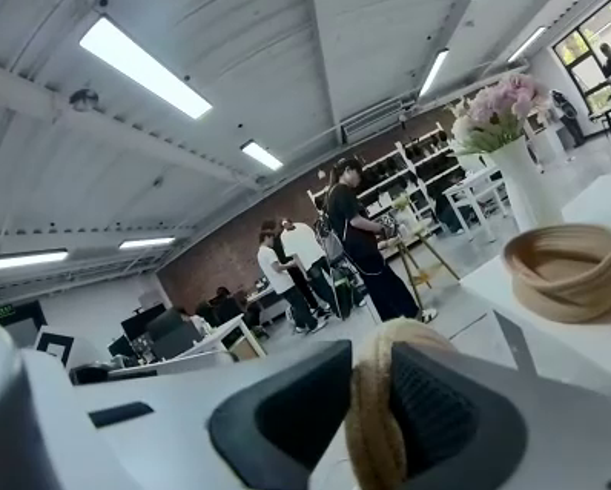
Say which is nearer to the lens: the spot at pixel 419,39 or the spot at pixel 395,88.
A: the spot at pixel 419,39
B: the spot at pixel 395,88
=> A
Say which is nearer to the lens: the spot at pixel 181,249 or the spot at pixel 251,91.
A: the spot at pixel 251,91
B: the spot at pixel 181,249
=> A
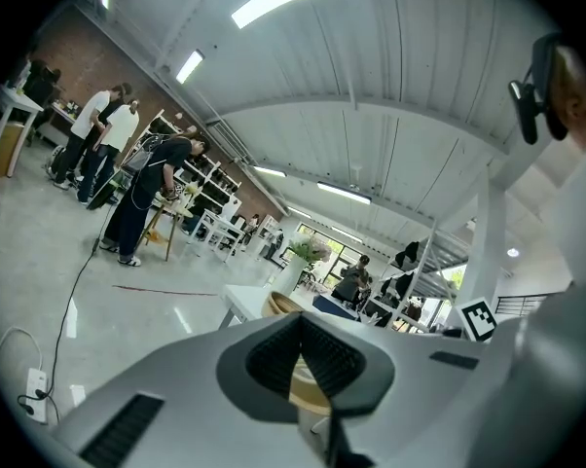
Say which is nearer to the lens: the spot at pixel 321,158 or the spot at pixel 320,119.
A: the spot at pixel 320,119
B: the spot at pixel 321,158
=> A
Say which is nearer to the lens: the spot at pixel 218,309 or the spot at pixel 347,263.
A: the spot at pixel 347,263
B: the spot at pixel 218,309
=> B
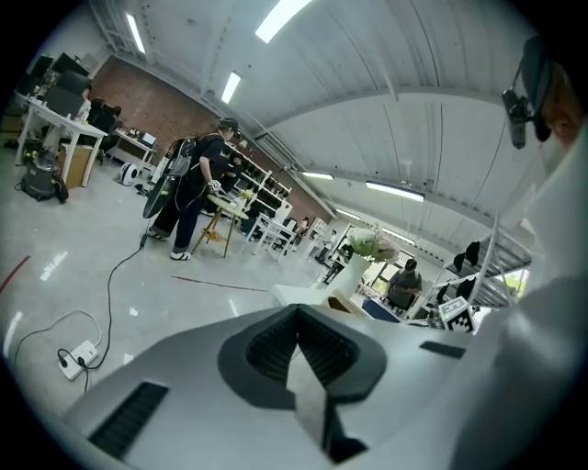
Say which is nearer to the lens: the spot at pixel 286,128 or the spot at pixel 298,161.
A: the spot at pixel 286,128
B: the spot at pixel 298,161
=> A
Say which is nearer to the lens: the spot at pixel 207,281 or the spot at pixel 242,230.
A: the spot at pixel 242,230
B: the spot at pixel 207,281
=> B
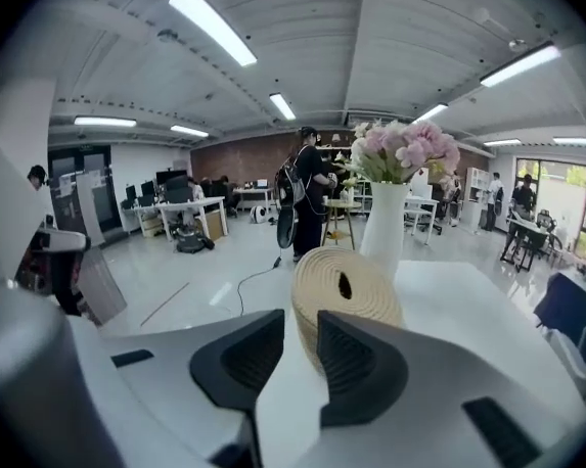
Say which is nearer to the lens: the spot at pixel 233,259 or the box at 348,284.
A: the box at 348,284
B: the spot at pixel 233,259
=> A
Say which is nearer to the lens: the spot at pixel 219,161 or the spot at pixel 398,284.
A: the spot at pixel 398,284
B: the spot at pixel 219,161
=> A
